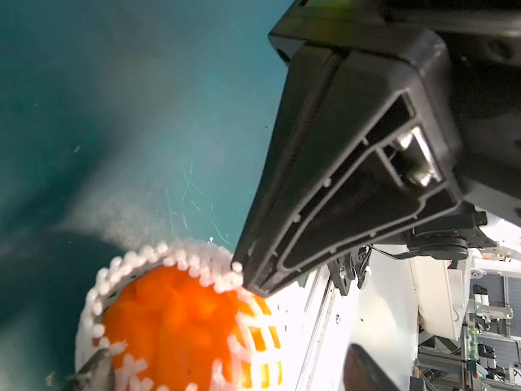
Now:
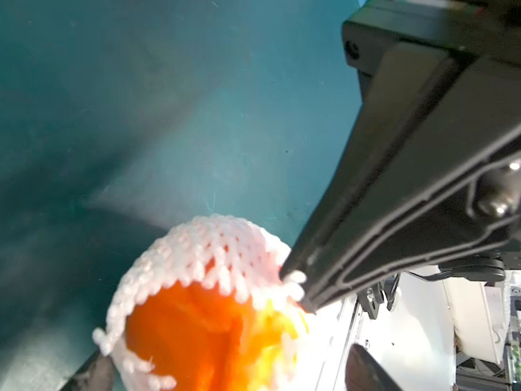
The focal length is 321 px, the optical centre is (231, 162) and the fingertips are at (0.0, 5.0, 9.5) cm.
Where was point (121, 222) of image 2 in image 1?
[93, 184]
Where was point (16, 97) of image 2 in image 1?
out of view
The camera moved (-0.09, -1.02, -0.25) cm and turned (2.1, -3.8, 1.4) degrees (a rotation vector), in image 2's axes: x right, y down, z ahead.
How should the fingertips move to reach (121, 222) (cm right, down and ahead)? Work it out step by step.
Same point in image 1: (93, 184)
Lens distortion: small, but non-square pixels can throw off triangulation
Depth by eye ≈ 15.1 cm
Right of the camera ≈ -5.2 cm
Down from the camera ≈ 2.6 cm
Offset = (right, down, depth) - fingertips = (-5.2, 2.6, 15.1) - (0.0, 5.0, 9.5) = (-5.2, -2.4, 5.6) cm
Would the fingertips close on that exact spot? no
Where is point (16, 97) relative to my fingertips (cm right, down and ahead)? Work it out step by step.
Same point in image 1: out of view, so can't triangulate
Depth by eye ≈ 12.4 cm
Right of the camera = (x - centre x) * depth / focal length = (16 - 231) * 12.4 / 321 = -8.3 cm
Down from the camera = (y - centre y) * depth / focal length = (97 - 162) * 12.4 / 321 = -2.5 cm
Offset = (right, down, depth) - fingertips = (-8.3, -2.5, 12.4) - (0.0, 5.0, 9.5) = (-8.3, -7.5, 2.9) cm
Would the fingertips close on that exact spot? no
